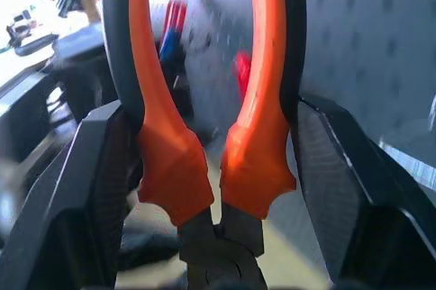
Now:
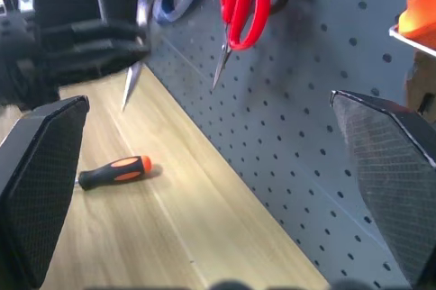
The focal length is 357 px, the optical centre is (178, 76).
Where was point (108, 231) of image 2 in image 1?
out of view
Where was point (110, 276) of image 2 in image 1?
out of view
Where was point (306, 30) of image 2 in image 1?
hidden
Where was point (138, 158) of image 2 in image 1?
hidden
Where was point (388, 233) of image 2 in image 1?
on the gripper
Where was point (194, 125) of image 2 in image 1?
hidden
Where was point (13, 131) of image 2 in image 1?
on the gripper
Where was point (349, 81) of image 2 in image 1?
hidden
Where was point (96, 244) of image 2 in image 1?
out of view
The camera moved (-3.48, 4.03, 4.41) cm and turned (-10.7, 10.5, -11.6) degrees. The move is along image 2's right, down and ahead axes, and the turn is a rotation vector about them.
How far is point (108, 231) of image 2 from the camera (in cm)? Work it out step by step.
In image 1: out of view, so can't triangulate
Estimated depth: about 36.6 cm
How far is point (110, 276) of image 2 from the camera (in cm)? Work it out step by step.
In image 1: out of view, so can't triangulate
Estimated depth: about 32.7 cm
